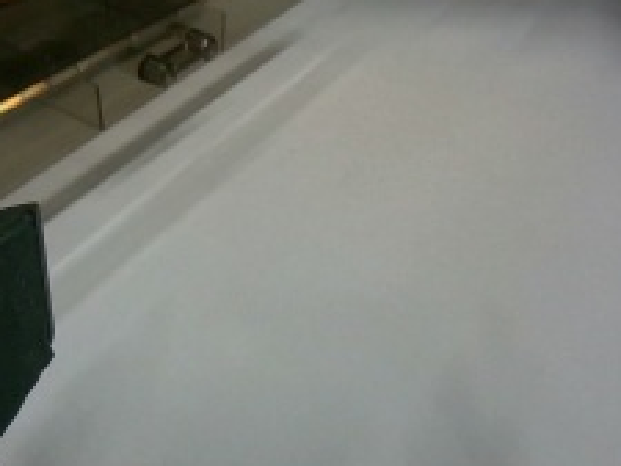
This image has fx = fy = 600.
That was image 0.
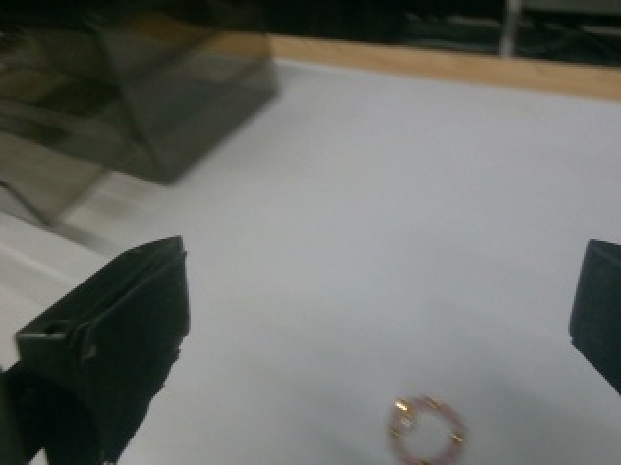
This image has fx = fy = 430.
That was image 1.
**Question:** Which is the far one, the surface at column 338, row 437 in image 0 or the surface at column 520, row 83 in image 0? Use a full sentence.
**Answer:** The surface at column 520, row 83 in image 0 sits farther back.

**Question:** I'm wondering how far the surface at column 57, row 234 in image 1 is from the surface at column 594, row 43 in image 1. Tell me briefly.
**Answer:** I'd say 1.803m.

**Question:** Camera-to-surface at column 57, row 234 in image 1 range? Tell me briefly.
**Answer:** Somewhere near 0.270m.

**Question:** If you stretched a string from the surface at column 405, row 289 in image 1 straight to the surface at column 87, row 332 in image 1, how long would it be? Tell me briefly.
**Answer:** Roughly 0.158m in a straight line.

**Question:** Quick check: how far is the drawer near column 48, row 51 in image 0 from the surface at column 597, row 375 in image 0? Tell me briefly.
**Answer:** I get 0.246m.

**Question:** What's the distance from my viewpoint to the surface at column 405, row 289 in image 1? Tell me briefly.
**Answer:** Roughly 0.198m.

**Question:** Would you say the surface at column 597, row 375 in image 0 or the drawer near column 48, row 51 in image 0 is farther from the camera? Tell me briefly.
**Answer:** the drawer near column 48, row 51 in image 0

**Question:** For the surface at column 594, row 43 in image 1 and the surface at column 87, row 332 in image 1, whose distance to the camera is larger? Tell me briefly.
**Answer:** That's the surface at column 594, row 43 in image 1.

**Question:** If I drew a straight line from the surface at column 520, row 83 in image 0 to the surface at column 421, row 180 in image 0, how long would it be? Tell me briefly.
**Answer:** The distance is about 0.104m.

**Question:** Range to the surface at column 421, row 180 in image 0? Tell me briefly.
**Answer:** It's about 0.242m away.

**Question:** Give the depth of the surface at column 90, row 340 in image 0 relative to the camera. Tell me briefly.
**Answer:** The depth is 0.178m.

